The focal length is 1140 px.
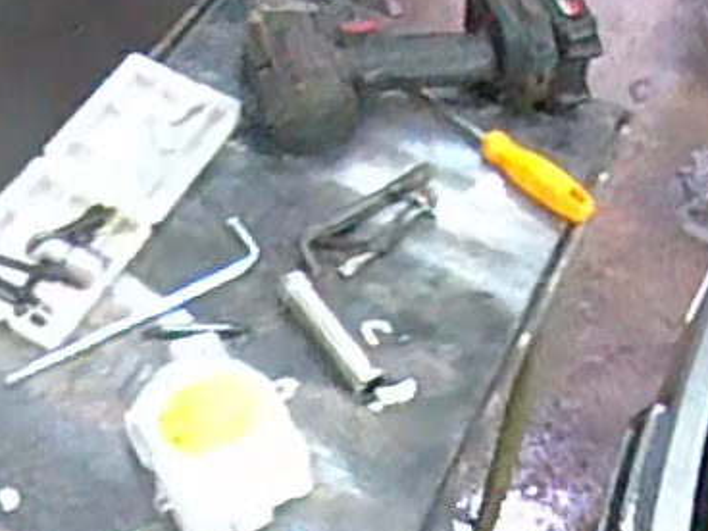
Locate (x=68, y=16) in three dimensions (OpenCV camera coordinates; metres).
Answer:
(-0.367, -0.319, 1.486)

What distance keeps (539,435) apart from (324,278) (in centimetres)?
100.7

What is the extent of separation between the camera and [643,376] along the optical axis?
1692 millimetres

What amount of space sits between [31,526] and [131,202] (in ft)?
0.733

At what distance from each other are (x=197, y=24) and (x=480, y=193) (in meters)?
0.254

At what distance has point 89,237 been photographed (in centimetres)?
70.7

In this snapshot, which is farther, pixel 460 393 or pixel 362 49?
pixel 362 49

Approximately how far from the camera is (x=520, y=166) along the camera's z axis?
0.750 m

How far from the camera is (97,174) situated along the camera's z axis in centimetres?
74.3

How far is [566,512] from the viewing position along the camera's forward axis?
1.536 m

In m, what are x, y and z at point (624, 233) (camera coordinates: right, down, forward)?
(0.433, -0.051, 1.831)

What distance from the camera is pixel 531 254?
72.6cm

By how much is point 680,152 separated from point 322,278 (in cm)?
137.4

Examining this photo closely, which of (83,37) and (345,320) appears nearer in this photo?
(345,320)

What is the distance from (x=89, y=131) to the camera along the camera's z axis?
0.758 meters

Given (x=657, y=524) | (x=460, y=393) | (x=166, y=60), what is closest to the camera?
(x=460, y=393)

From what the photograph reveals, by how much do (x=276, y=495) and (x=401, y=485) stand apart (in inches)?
2.72

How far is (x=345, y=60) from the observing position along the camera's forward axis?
764 millimetres

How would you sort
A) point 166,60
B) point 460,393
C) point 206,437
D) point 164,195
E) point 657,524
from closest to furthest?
point 206,437, point 460,393, point 164,195, point 166,60, point 657,524

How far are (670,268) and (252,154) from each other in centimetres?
116.6

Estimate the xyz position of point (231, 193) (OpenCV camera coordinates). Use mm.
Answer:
(-80, -47, 756)

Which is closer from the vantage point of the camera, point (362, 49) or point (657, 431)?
point (362, 49)

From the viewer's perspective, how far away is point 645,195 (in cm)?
192.5
